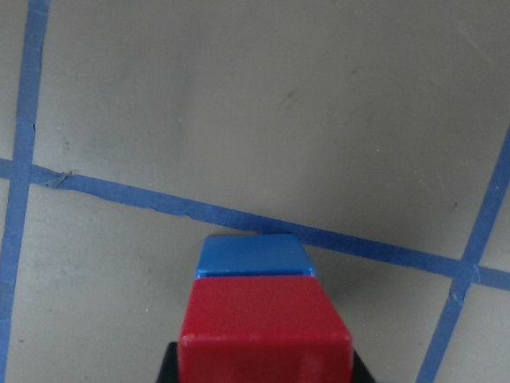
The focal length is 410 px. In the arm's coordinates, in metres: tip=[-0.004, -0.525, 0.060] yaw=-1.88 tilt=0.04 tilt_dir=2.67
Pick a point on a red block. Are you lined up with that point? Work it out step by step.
Red block: pixel (264, 342)
Going straight down, the gripper lands at: (257, 362)
Gap right in the picture ≈ 0.001 m
Gap up in the picture ≈ 0.024 m
Picture right, in the arm's axes = (cos(yaw), sin(yaw)) = (cos(-1.88), sin(-1.88)) = (-0.304, -0.953)
Picture up, in the arm's axes = (-sin(yaw), cos(yaw)) = (0.953, -0.304)
Move = gap right · picture right + gap up · picture up = 0.001 · (-0.304, -0.953) + 0.024 · (0.953, -0.304) = (0.023, -0.008) m
Target = tip + move = (-0.004, -0.525) + (0.023, -0.008) = (0.019, -0.533) m
Length of the move = √(0.023² + (-0.008)²) = 0.024 m
Lined up (within 0.02 m)? 0.024 ≥ 0.02, so no
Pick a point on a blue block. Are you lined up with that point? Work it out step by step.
Blue block: pixel (254, 256)
Going straight down, the gripper lands at: (257, 362)
Gap right in the picture ≈ 0.000 m
Gap up in the picture ≈ 0.036 m
Picture right, in the arm's axes = (cos(yaw), sin(yaw)) = (cos(-1.88), sin(-1.88)) = (-0.304, -0.953)
Picture up, in the arm's axes = (-sin(yaw), cos(yaw)) = (0.953, -0.304)
Move = gap right · picture right + gap up · picture up = 0.000 · (-0.304, -0.953) + 0.036 · (0.953, -0.304) = (0.034, -0.011) m
Target = tip + move = (-0.004, -0.525) + (0.034, -0.011) = (0.030, -0.536) m
Length of the move = √(0.034² + (-0.011)²) = 0.036 m
Lined up (within 0.02 m)? 0.036 ≥ 0.02, so no
